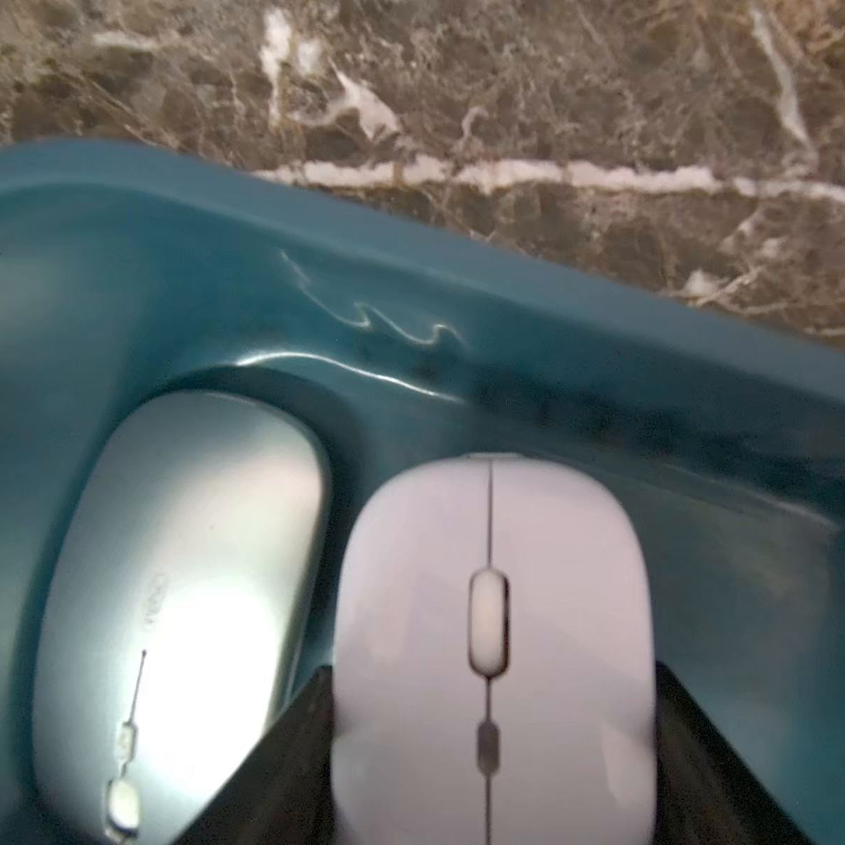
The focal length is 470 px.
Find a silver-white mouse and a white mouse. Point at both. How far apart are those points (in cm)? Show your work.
Silver-white mouse: at (185, 567), depth ≈ 10.5 cm
White mouse: at (495, 676), depth ≈ 7.5 cm
Difference across the image ≈ 6.8 cm
Depth difference = 10.5 − 7.5 = 3.0 cm
Total distance = √(difference across the image² + depth difference²) = √(6.8² + 3.0²) = 7.4 cm
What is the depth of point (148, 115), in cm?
12.8
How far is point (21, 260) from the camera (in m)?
0.07
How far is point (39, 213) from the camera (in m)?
0.07
